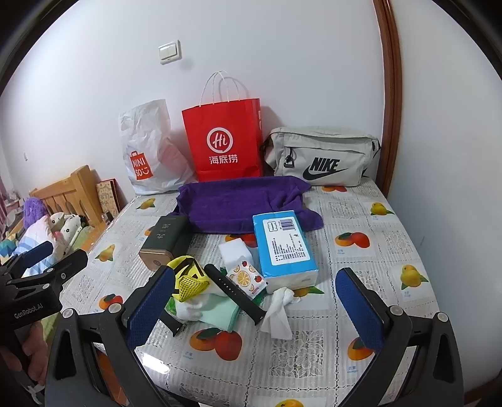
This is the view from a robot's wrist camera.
which is bigger, the fruit-print packet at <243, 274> or the blue tissue pack, in real life? Format: JSON
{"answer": "blue tissue pack"}
If the gripper picked up the purple towel at <216, 207>, would it bring it closer to the camera or farther from the camera to place it at the blue tissue pack? Format: JSON
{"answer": "closer"}
If someone dragged the fruit-print packet to the purple towel at <216, 207>, would that drag bring the object closer to the camera or farther from it? Format: JSON
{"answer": "farther"}
